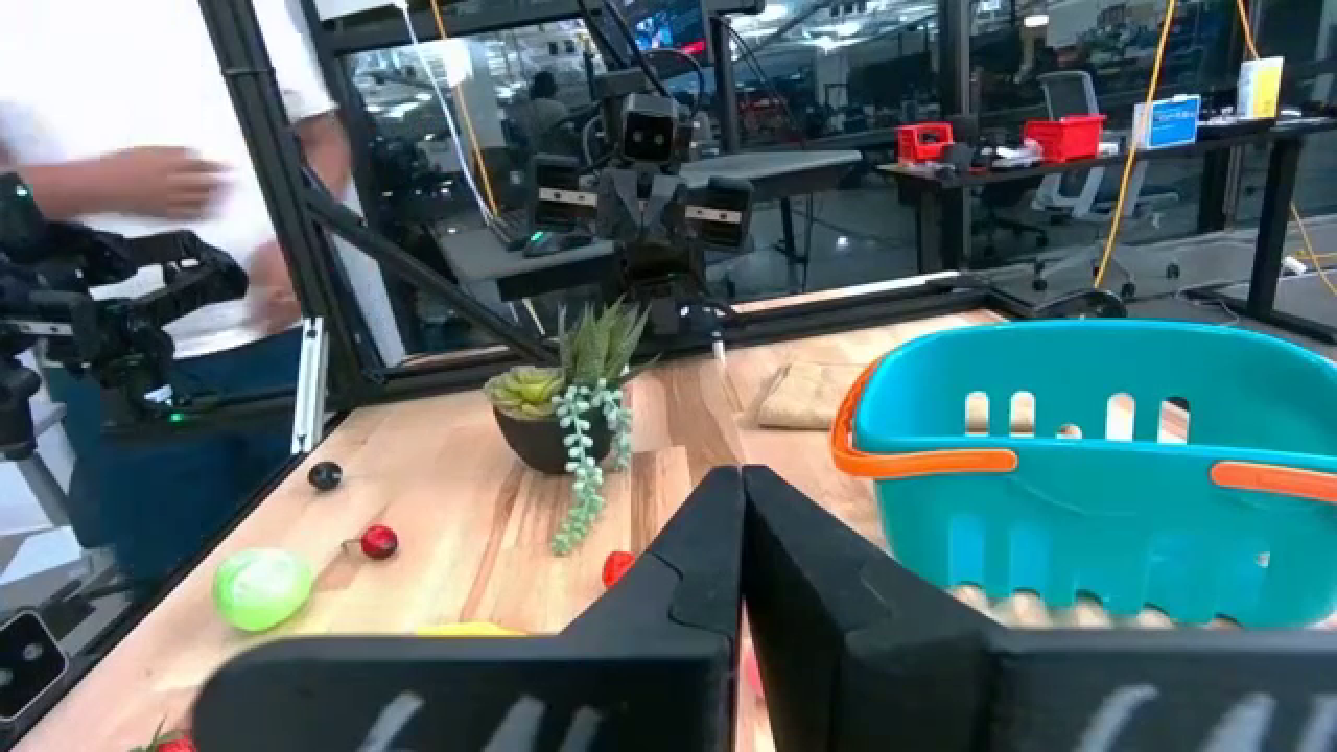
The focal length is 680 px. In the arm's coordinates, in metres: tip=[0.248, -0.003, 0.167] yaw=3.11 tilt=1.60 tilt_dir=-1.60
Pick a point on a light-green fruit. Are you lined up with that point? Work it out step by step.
Light-green fruit: at (262, 577)
Where the gripper would land, going straight down: below the picture
Offset right in the picture: about -0.275 m
Offset up in the picture: about 0.230 m
Picture right, in the arm's axes = (cos(yaw), sin(yaw)) = (cos(3.11), sin(3.11)) = (-1.000, 0.032)
Picture up, in the arm's axes = (-sin(yaw), cos(yaw)) = (-0.032, -1.000)
Move = offset right * picture right + offset up * picture up = -0.275 * (-1.000, 0.032) + 0.230 * (-0.032, -1.000) = (0.268, -0.239) m
Goal = tip + move = (0.248, -0.003) + (0.268, -0.239) = (0.516, -0.242) m
Length of the move = sqrt(0.268^2 + (-0.239)^2) = 0.359 m
Lined up (within 0.02 m)? 0.359 >= 0.02, so no
